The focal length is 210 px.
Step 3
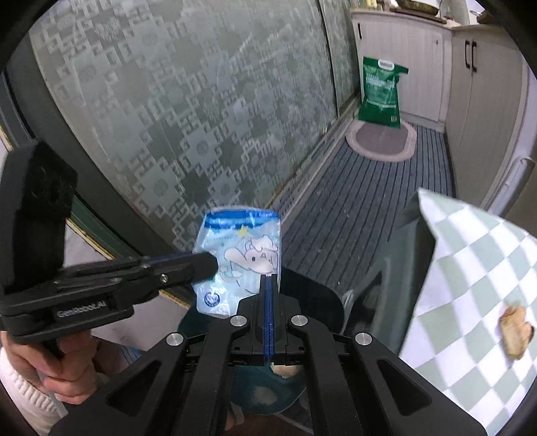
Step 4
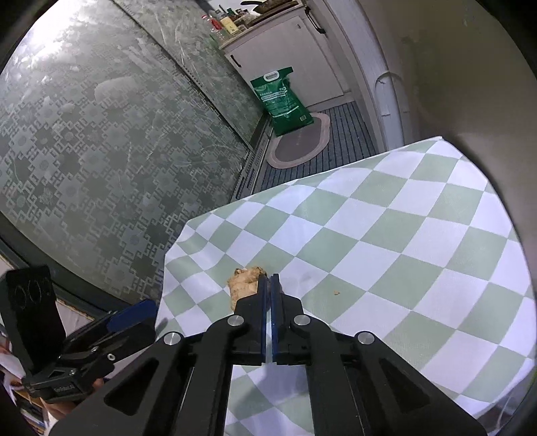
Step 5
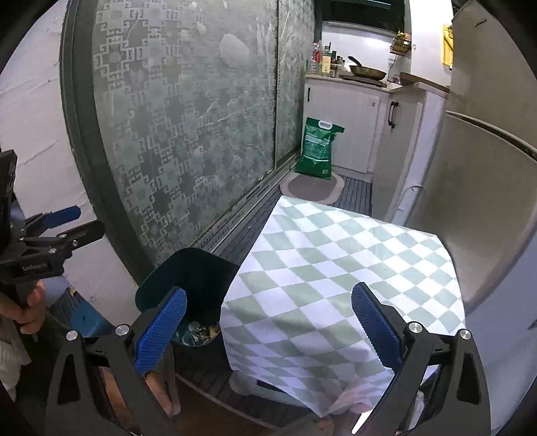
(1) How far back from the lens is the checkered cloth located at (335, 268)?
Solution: 25.1 centimeters
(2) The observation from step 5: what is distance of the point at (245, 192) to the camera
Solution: 98.6 centimeters
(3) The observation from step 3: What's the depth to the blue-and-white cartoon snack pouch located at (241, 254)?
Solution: 14.0 centimeters
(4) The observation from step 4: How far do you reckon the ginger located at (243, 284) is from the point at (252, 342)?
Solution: 7.7 centimeters
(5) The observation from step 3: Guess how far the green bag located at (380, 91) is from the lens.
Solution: 86.4 centimeters
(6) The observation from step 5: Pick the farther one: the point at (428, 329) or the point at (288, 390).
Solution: the point at (288, 390)
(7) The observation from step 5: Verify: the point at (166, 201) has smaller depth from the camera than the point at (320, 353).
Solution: no
